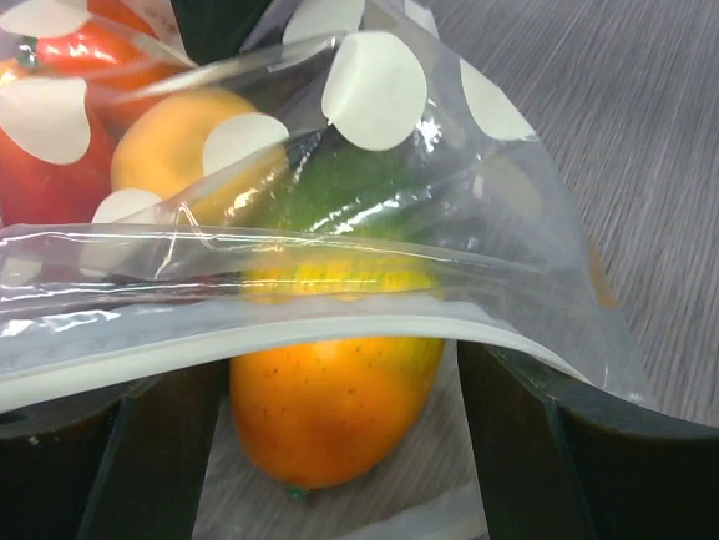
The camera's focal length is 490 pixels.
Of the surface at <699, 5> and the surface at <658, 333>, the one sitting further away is the surface at <699, 5>.
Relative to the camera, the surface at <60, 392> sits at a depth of 87 millimeters.
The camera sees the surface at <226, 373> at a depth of 143 millimeters.
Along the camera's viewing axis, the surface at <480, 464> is 125 millimeters out.
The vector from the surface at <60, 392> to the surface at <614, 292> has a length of 188 millimeters.
